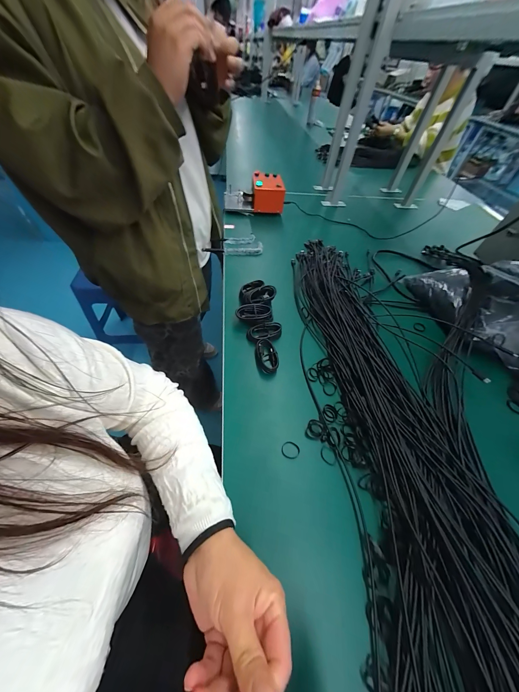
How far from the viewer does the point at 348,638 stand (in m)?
0.26

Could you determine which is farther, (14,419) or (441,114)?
(441,114)

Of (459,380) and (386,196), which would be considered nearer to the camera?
(459,380)

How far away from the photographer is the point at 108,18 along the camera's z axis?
0.35m

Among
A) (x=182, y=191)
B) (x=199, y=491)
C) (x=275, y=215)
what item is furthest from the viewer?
(x=275, y=215)

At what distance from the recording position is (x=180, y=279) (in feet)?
1.83

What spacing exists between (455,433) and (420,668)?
0.956 ft

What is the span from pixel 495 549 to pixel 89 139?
0.78 meters

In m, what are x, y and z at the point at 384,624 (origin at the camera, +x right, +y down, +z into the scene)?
(0.140, 0.313, 0.256)

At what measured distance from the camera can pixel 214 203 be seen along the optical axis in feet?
2.12

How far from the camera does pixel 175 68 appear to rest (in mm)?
332

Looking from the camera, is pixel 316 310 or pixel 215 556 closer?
pixel 215 556

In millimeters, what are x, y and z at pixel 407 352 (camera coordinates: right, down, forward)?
(308, 13, 473)

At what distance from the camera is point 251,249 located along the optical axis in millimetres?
668

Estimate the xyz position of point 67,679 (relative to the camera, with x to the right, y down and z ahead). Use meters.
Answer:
(-0.121, 0.209, 0.143)

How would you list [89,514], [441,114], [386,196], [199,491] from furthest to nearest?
1. [441,114]
2. [386,196]
3. [199,491]
4. [89,514]

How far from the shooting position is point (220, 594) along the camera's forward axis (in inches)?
7.17

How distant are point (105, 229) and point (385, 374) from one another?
591 millimetres

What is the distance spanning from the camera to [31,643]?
0.437ft

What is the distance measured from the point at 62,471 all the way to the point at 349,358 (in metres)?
0.44

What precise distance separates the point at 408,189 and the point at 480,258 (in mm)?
507

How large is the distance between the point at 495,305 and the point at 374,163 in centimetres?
119.6

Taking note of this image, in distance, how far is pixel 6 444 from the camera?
141 mm
